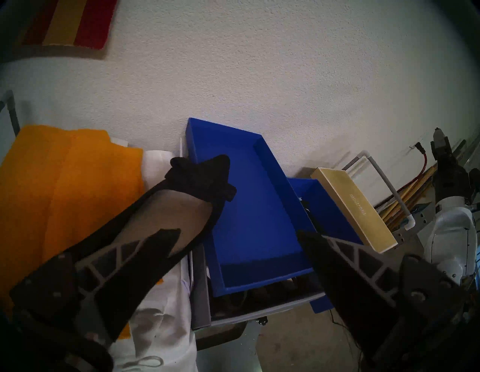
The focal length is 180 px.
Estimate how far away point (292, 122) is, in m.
0.428
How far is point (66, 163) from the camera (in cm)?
18.0
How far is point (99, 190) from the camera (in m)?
0.187
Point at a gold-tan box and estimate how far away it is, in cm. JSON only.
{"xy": [356, 207], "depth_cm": 47.4}
